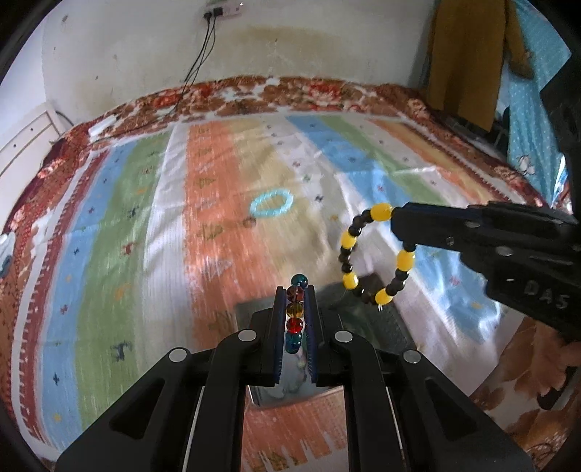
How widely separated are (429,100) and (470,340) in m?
1.187

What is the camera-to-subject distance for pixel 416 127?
0.827m

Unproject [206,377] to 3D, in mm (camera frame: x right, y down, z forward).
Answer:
(-30, 47, 62)

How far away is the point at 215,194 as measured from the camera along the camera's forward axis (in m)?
0.381

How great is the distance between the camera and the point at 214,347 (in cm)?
20.8

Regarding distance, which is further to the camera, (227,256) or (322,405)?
(227,256)

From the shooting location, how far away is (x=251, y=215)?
1.150 feet

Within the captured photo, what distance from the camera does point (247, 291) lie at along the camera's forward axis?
0.260m

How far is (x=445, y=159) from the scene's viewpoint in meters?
0.623

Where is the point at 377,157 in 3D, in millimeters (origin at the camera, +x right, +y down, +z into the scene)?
(218, -217, 530)

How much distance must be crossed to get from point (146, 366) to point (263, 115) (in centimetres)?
75.3

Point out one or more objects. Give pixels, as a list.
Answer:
- multicoloured glass bead bracelet (295, 312)
- light blue bead bracelet (271, 204)
- shiny tray (251, 309)

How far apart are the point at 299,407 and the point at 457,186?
2.112ft

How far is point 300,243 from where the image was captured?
31.9 cm

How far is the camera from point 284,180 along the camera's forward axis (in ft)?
1.369

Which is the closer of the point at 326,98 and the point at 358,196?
the point at 358,196

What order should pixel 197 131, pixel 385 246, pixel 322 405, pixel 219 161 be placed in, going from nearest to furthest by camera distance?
pixel 322 405 < pixel 385 246 < pixel 219 161 < pixel 197 131
